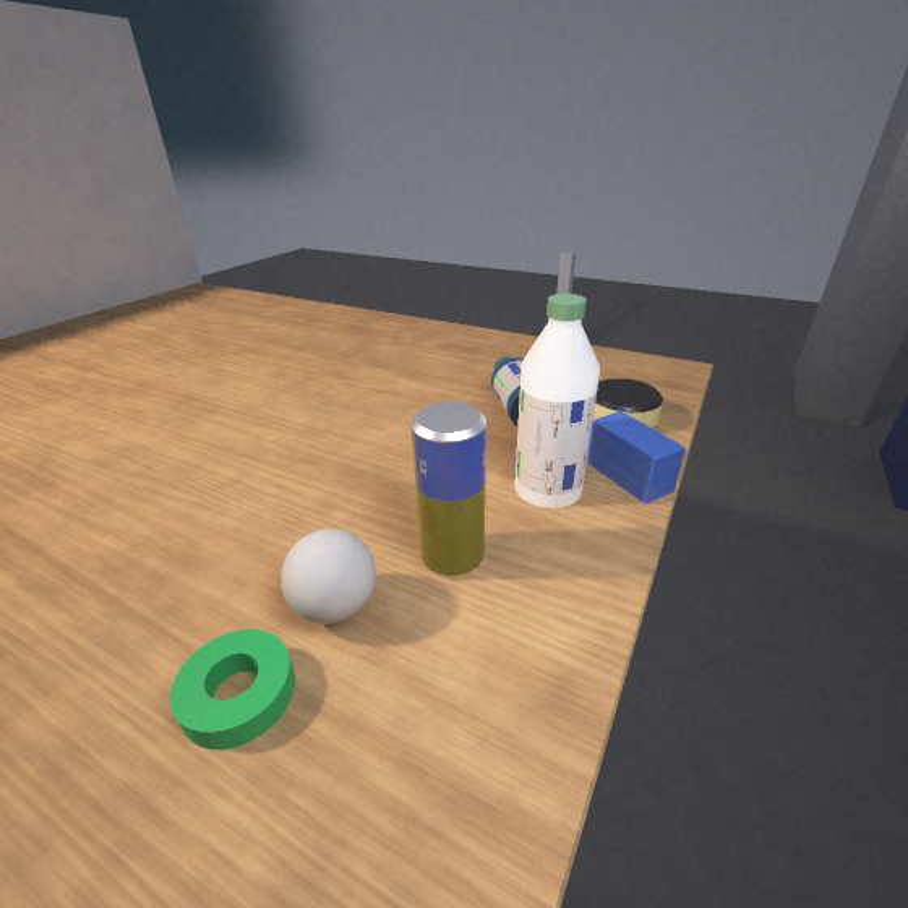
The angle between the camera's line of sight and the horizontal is 33°.
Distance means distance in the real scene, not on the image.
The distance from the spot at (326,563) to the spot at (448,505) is 92 mm.
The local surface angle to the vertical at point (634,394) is 90°.
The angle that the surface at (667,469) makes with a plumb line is 0°.
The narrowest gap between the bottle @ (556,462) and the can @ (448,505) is 75 mm.
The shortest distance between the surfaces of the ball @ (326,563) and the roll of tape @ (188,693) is 19 mm.
